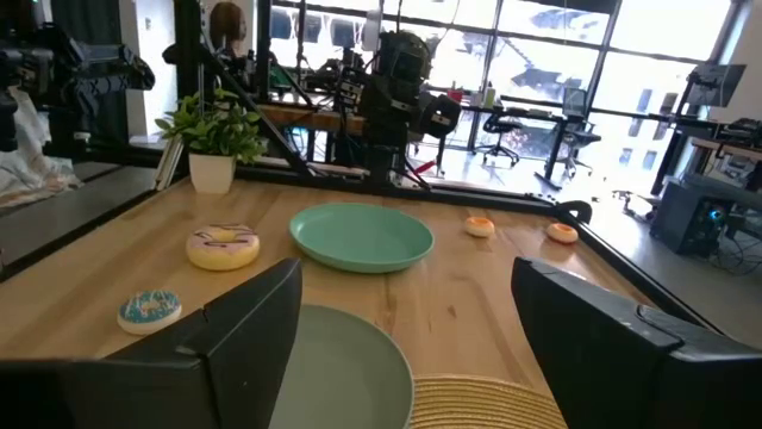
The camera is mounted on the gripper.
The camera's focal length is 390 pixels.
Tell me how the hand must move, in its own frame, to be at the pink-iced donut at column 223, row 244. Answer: Left by 18.7 centimetres, down by 13.2 centimetres, forward by 30.0 centimetres
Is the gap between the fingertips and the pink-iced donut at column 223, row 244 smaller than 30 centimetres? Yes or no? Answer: No
